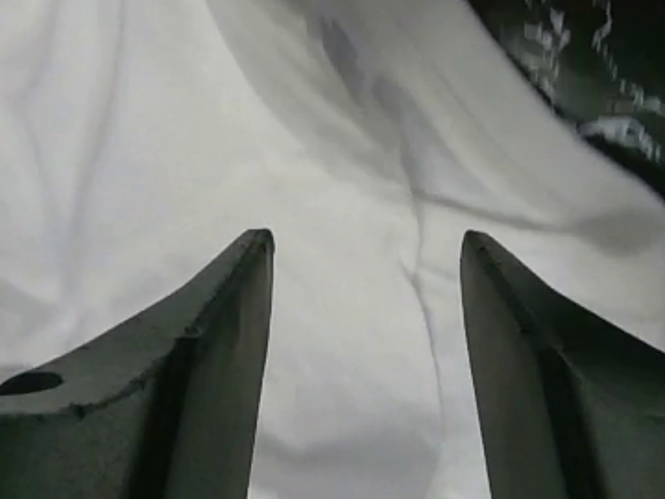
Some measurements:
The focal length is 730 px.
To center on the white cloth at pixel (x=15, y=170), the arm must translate left.
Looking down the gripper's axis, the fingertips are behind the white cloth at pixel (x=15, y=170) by 8.6 cm.
